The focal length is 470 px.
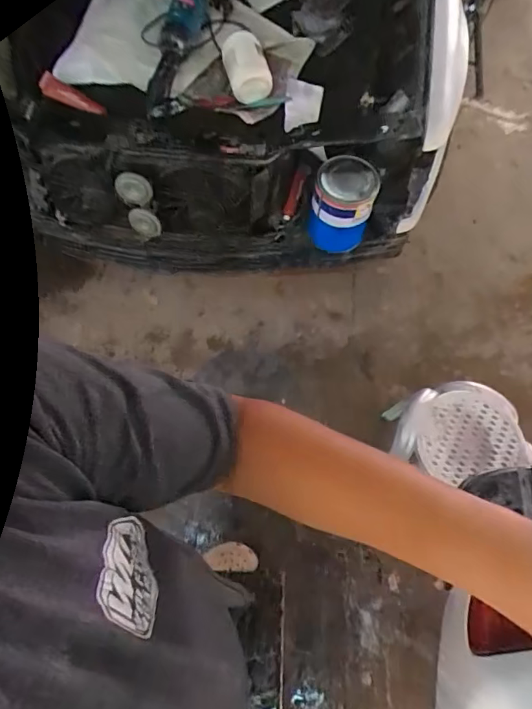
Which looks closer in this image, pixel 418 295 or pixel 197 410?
pixel 197 410

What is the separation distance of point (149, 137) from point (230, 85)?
288mm

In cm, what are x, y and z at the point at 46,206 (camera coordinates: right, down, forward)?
(-65.0, -44.0, 139.5)

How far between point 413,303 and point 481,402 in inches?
29.41

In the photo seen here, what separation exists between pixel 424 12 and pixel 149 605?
5.742ft

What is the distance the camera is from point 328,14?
1.247 meters

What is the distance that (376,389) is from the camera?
181.7cm

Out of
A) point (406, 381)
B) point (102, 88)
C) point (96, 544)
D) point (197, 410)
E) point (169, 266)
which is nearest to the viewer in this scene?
point (96, 544)

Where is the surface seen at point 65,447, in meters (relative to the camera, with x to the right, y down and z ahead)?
(-0.114, 0.053, 0.267)

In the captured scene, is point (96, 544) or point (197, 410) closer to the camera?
point (96, 544)

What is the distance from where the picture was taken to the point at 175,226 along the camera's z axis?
1333 mm

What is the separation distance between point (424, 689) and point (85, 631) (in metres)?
1.425

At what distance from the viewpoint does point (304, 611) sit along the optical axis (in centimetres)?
134.0

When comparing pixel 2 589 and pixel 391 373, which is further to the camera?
pixel 391 373

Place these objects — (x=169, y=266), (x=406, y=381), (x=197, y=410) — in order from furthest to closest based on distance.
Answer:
(x=406, y=381), (x=169, y=266), (x=197, y=410)

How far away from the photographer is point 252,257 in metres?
1.431

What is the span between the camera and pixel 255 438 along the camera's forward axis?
1.250ft

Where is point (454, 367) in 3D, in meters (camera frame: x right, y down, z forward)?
(0.683, 0.048, 1.703)

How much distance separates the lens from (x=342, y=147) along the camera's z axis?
1240 mm

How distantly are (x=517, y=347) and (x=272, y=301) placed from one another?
94.0 centimetres

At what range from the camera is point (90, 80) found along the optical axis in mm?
1202

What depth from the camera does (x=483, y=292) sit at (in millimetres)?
1857

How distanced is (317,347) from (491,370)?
2.034 feet
